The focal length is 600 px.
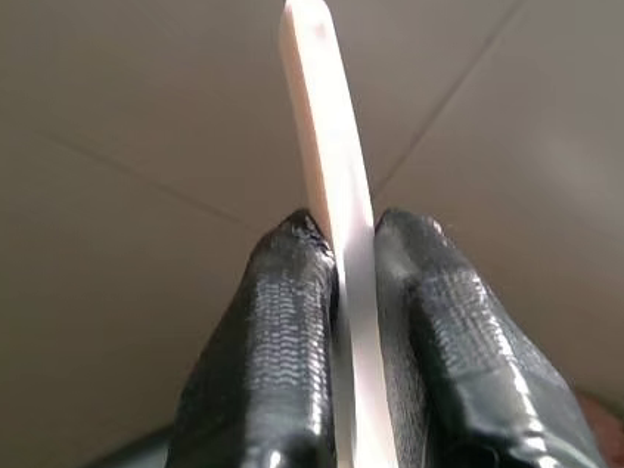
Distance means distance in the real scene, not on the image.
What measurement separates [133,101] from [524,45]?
16.2 cm

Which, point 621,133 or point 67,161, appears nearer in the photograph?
point 621,133

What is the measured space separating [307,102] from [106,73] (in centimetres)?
17.8

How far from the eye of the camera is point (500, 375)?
0.062 meters

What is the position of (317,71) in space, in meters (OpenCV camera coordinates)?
(0.001, -0.028, 0.103)

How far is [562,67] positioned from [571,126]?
2.7cm

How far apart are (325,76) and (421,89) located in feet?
0.469

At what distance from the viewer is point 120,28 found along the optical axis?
234 mm

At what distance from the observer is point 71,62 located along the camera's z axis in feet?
0.813

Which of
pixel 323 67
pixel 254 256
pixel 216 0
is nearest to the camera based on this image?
pixel 254 256

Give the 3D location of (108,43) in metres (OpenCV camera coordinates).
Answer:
(-0.084, -0.078, 0.239)

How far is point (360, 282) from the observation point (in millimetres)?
90

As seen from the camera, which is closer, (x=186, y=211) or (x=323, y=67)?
(x=323, y=67)

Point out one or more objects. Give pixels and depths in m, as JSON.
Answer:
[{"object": "slim white plastic spoon handle", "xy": [326, 126], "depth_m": 0.099}]

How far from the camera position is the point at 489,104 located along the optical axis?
23.8cm

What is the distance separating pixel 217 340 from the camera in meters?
0.068

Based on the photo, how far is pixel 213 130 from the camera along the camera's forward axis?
26.2cm

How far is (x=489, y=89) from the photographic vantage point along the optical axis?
23.3cm
